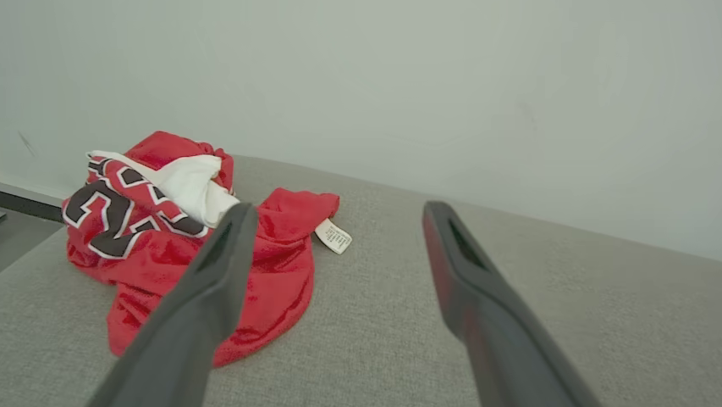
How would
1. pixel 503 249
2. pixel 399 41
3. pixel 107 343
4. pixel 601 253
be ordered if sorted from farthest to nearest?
pixel 399 41, pixel 601 253, pixel 503 249, pixel 107 343

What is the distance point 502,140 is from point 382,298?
438mm

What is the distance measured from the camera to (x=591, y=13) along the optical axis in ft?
1.849

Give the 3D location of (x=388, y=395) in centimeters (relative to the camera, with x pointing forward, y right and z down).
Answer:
(23.4, 1.5, 10.5)

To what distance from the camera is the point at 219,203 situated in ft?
0.888

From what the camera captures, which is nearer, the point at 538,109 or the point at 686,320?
the point at 686,320

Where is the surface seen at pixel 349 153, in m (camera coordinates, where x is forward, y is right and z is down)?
(0.683, -0.018, -0.084)

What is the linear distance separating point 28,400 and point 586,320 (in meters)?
0.355

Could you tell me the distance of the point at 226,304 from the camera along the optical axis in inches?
3.14

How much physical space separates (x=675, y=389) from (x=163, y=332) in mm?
326

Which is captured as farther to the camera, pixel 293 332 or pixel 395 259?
pixel 395 259

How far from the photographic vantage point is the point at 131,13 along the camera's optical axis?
0.621 metres

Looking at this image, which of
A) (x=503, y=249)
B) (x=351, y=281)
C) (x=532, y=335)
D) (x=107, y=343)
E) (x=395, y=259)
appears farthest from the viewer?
(x=503, y=249)

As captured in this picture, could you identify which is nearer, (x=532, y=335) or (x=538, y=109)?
(x=532, y=335)

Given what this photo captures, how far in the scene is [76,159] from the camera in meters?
0.753

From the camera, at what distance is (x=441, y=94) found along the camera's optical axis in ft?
2.061

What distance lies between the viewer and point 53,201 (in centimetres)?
80.4

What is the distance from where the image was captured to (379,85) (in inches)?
24.85

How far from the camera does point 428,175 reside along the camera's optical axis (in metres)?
0.687

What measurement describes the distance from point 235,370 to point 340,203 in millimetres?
212

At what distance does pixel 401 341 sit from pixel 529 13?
50.5 cm

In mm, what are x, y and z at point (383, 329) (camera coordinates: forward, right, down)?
(273, 14, 80)

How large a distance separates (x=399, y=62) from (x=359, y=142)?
140 mm
